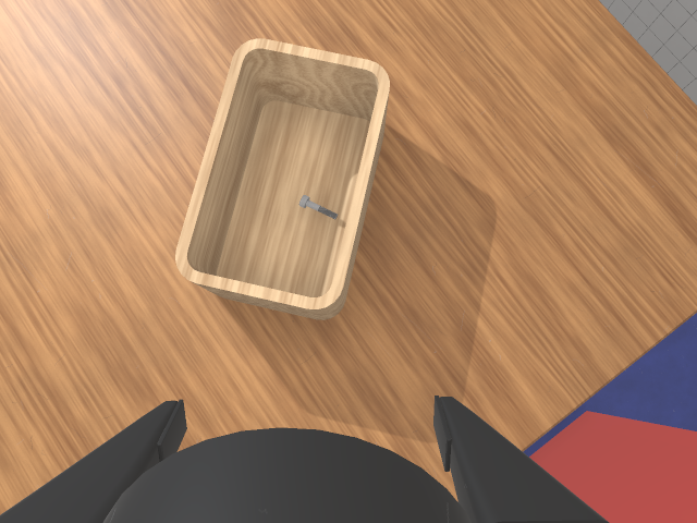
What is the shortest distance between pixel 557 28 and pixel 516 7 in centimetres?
3.8

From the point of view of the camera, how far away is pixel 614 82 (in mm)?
447

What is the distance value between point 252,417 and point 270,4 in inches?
13.30

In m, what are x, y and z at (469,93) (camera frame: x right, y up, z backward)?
(0.099, 0.137, -0.447)

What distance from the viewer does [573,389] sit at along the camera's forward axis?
0.40 meters

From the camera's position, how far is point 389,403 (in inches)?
15.81

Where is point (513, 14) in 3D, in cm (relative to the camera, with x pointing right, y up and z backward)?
(13.9, 20.7, -46.0)

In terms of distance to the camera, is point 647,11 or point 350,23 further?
point 647,11

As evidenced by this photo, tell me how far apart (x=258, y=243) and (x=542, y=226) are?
0.22 m

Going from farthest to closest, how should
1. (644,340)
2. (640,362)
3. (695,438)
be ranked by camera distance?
(640,362), (695,438), (644,340)

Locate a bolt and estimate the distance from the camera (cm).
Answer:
(317, 207), 42.0 cm

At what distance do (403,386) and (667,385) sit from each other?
3.533 feet

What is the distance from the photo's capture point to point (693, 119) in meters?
0.44

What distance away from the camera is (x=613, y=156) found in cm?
43.5

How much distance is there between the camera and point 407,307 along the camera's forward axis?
0.41 metres

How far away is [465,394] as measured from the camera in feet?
1.32

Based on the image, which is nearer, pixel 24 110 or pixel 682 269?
pixel 682 269

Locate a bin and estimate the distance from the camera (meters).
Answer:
(279, 159), 0.435 meters

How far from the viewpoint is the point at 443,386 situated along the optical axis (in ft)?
1.32
